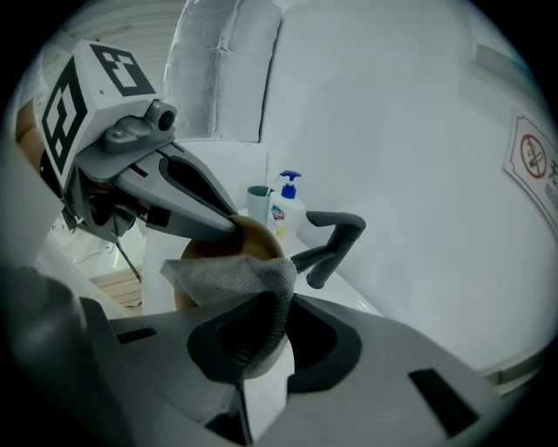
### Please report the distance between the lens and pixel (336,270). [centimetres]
33.3

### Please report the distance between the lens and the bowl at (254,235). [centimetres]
11.4

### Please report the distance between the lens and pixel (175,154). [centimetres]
9.3

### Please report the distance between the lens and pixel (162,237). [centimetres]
29.7

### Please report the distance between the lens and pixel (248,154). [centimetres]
44.3

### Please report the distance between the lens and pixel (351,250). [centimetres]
29.0

